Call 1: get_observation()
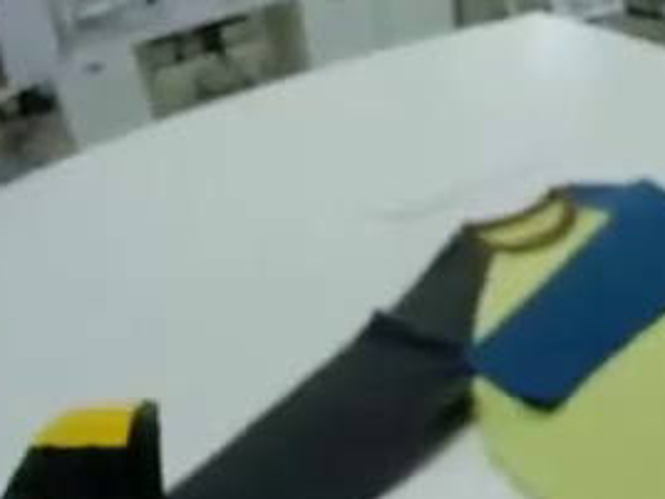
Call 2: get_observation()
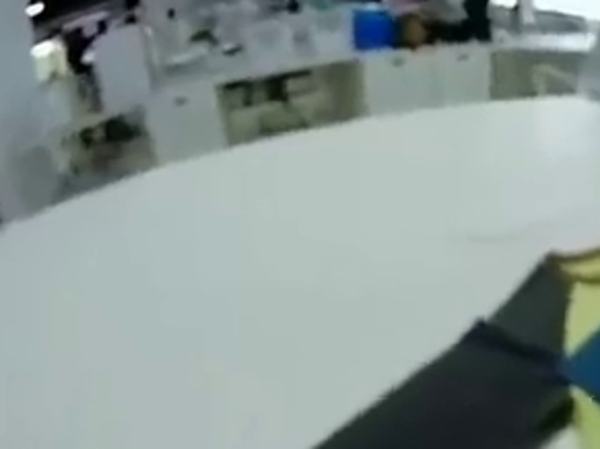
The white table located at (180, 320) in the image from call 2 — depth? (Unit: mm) 493
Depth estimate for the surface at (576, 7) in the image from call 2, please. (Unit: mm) 4876
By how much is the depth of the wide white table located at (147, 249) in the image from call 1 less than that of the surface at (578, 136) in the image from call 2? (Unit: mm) 154
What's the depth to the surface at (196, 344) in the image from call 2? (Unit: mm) 449
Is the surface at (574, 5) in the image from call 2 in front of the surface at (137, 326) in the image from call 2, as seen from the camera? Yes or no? no
